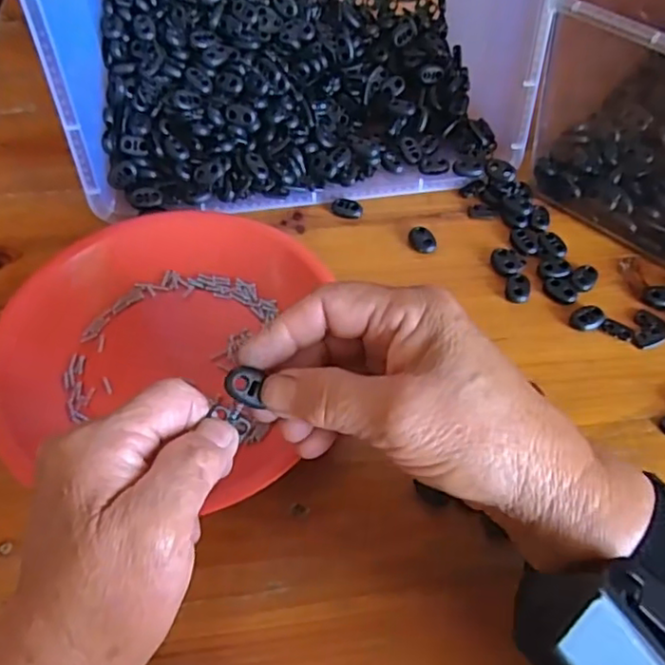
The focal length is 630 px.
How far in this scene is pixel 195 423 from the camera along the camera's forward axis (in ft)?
0.810

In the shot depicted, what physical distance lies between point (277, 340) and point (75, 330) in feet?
0.586

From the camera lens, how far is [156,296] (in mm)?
397

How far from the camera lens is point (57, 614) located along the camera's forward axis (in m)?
0.199

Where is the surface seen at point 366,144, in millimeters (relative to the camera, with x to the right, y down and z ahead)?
(24, -134, 451)

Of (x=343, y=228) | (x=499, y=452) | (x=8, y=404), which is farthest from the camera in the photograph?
(x=343, y=228)

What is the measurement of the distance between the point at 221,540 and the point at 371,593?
0.078 m

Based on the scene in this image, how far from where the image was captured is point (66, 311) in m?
0.371

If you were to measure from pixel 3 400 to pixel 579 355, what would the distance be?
1.071 ft

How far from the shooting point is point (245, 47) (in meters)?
0.455

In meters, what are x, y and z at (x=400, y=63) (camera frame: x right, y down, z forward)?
(0.053, -0.208, 0.488)

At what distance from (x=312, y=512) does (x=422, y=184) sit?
0.248 meters

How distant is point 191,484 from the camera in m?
0.217

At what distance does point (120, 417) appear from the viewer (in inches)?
8.87

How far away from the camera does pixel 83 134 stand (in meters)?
0.395

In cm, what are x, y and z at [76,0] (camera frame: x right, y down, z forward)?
(-15.8, -20.6, 38.9)

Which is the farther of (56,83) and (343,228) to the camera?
(343,228)

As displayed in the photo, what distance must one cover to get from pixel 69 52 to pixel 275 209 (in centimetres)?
15.8

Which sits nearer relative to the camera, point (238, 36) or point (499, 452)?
point (499, 452)

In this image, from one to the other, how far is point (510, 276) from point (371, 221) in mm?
101

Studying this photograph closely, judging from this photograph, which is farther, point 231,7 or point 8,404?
point 231,7

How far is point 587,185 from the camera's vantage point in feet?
1.404

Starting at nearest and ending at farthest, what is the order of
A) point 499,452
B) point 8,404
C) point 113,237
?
point 499,452 → point 8,404 → point 113,237
